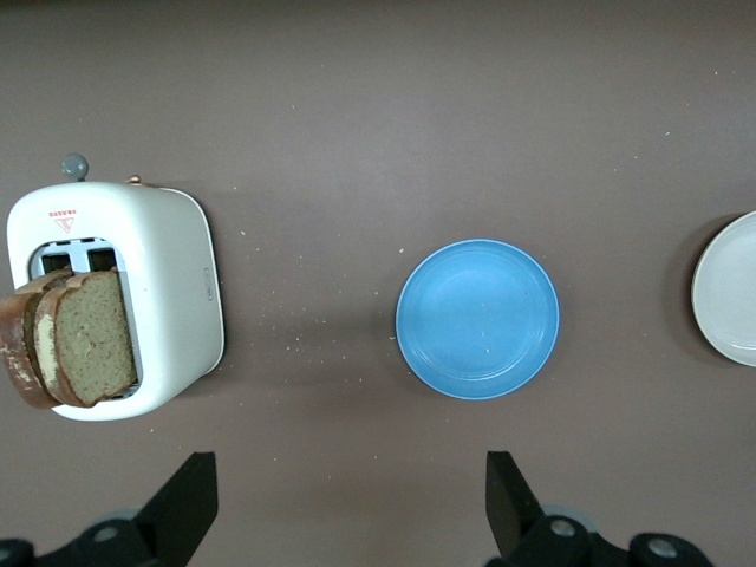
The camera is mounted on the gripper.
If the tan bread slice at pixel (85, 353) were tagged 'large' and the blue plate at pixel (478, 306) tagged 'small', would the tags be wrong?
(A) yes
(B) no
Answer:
A
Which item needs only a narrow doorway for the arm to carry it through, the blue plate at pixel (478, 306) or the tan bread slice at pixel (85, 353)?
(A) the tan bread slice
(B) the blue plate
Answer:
A
